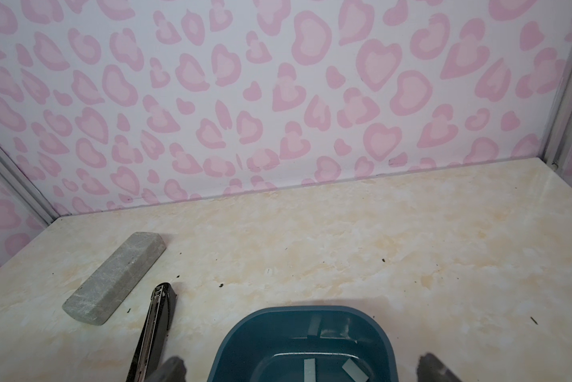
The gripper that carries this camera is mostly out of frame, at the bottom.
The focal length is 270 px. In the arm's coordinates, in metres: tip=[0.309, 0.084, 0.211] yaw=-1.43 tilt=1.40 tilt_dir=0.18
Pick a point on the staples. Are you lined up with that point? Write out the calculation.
Staples: pixel (309, 373)
Going straight down, the gripper lands: below the picture
Error right in the picture ≈ -0.032 m
Error up in the picture ≈ 0.088 m
Picture right, in the arm's axes = (cos(yaw), sin(yaw)) = (cos(-1.43), sin(-1.43)) = (0.140, -0.990)
Picture up, in the arm's axes = (-sin(yaw), cos(yaw)) = (0.990, 0.140)
Move = error right · picture right + error up · picture up = -0.032 · (0.140, -0.990) + 0.088 · (0.990, 0.140) = (0.083, 0.044) m
Target = tip + move = (0.309, 0.084) + (0.083, 0.044) = (0.392, 0.128) m
Distance to move = √(0.083² + 0.044²) = 0.094 m
Lined up (within 0.02 m)? 0.094 ≥ 0.02, so no
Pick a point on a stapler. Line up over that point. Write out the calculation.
Stapler: pixel (156, 333)
Going straight down, the gripper lands: below the picture
Error right in the picture ≈ -0.223 m
Error up in the picture ≈ 0.148 m
Picture right, in the arm's axes = (cos(yaw), sin(yaw)) = (cos(-1.43), sin(-1.43)) = (0.140, -0.990)
Picture up, in the arm's axes = (-sin(yaw), cos(yaw)) = (0.990, 0.140)
Move = error right · picture right + error up · picture up = -0.223 · (0.140, -0.990) + 0.148 · (0.990, 0.140) = (0.115, 0.241) m
Target = tip + move = (0.309, 0.084) + (0.115, 0.241) = (0.424, 0.325) m
Distance to move = √(0.115² + 0.241²) = 0.267 m
Lined up before the move (within 0.02 m)? 0.267 ≥ 0.02, so no
